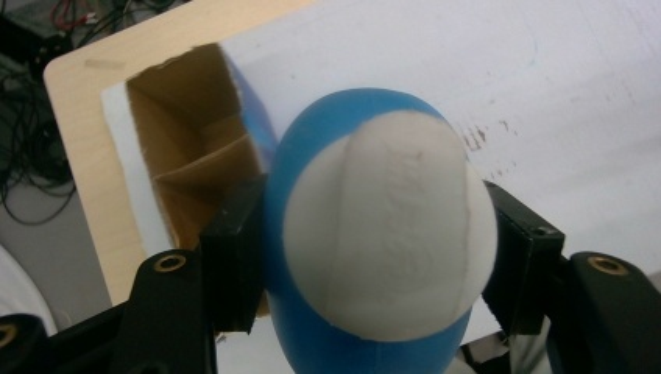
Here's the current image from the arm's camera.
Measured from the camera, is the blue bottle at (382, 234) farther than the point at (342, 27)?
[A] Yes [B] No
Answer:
[B] No
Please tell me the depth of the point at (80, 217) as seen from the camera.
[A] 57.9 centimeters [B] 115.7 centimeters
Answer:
[B] 115.7 centimeters
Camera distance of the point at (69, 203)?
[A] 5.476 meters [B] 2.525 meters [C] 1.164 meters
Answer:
[C] 1.164 meters
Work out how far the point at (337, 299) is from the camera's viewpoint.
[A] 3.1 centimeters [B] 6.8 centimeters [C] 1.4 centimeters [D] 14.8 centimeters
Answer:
[B] 6.8 centimeters
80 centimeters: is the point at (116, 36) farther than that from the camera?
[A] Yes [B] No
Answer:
[B] No
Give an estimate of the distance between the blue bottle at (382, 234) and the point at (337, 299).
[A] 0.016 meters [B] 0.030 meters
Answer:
[A] 0.016 meters
